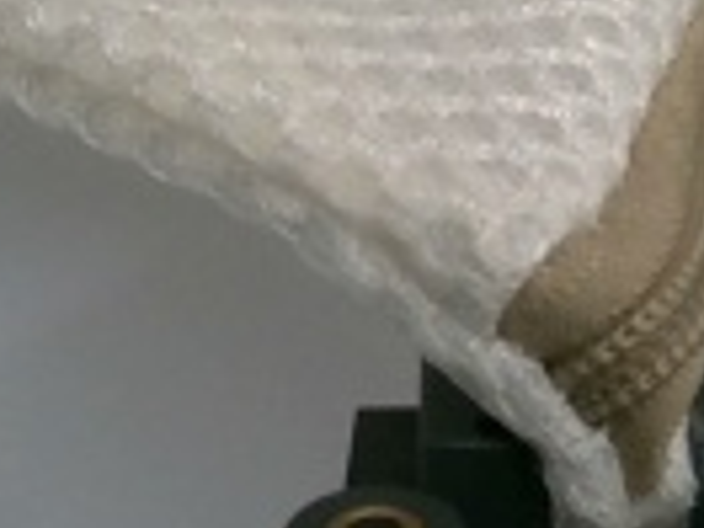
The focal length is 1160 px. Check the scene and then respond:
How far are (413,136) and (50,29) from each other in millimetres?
26

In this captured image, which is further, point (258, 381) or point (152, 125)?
point (258, 381)

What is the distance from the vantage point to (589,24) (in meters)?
0.079

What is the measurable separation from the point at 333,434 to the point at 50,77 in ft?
0.208

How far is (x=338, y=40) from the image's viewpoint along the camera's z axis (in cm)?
7.9

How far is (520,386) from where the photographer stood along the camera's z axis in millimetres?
74

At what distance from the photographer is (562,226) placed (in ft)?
0.242

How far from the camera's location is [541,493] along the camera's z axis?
7.7cm

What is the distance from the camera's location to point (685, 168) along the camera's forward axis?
0.081 meters

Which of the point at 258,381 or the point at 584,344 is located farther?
the point at 258,381

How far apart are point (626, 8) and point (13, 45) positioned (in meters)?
0.042

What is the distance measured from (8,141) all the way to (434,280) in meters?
0.081

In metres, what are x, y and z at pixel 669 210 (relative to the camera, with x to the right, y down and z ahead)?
(0.022, -0.004, 0.079)

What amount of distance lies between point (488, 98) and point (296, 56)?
0.013 m

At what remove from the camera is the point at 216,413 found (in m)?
0.130

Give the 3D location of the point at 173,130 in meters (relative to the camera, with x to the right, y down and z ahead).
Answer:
(-0.011, -0.009, 0.077)

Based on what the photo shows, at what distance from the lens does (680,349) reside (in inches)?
2.99

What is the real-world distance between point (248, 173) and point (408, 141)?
0.41 inches

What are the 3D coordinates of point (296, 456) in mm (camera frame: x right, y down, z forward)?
(-6, 21, 130)

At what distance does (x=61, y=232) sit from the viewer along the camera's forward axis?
135 millimetres
